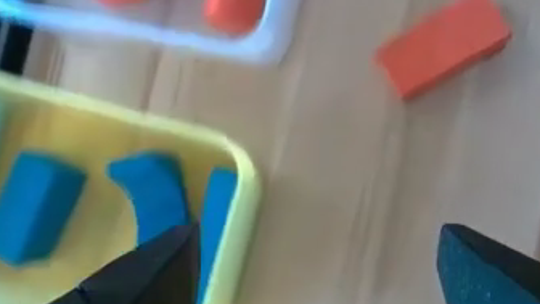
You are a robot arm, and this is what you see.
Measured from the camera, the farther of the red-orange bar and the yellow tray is the yellow tray.
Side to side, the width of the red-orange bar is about 32 millimeters.
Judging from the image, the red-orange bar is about 61 millimeters long.
